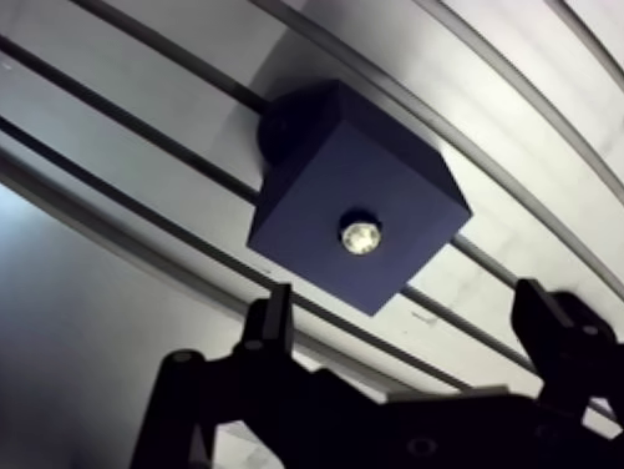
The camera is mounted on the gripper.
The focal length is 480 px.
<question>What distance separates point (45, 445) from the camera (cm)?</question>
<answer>approximately 43.9 cm</answer>
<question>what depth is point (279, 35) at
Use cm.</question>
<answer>approximately 23.3 cm</answer>
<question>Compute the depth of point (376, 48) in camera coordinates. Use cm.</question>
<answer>approximately 23.5 cm</answer>
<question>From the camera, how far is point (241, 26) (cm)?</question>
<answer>approximately 23.0 cm</answer>
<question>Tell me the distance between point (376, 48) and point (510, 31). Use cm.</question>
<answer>approximately 7.4 cm</answer>
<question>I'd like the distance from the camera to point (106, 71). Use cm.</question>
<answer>approximately 24.2 cm</answer>
